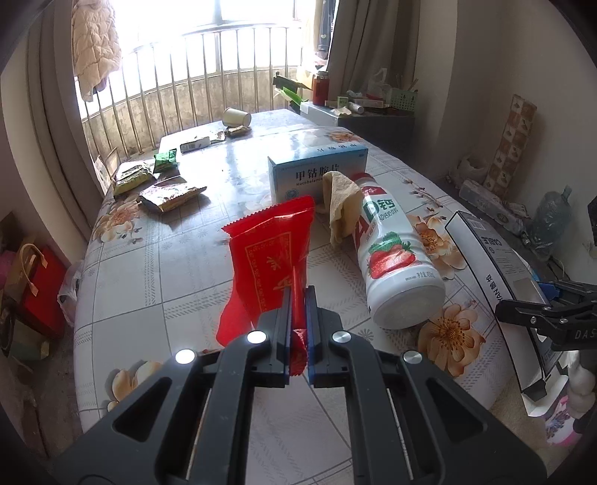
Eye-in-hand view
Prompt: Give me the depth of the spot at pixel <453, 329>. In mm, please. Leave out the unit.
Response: 175

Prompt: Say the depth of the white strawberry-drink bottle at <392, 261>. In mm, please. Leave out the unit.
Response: 163

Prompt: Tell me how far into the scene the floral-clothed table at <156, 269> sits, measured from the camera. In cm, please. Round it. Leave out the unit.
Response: 22

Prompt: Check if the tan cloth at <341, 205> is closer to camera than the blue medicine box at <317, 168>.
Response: Yes

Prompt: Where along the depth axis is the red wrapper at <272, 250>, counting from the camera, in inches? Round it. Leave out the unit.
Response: 5

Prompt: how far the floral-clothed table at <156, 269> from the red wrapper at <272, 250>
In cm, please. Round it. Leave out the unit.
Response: 18

